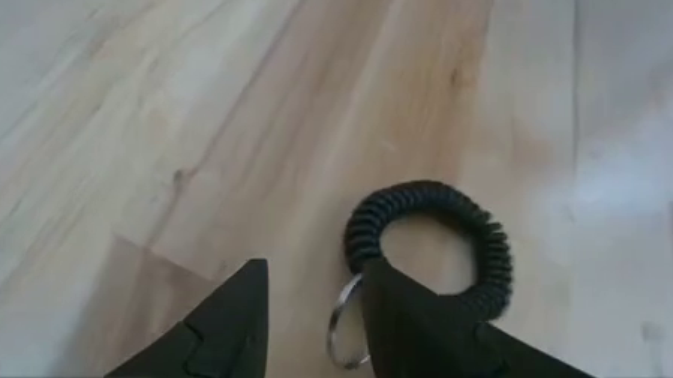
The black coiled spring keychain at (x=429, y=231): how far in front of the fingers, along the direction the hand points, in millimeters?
39 millimeters from the fingertips.
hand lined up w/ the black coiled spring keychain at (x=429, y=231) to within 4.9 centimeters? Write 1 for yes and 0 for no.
1
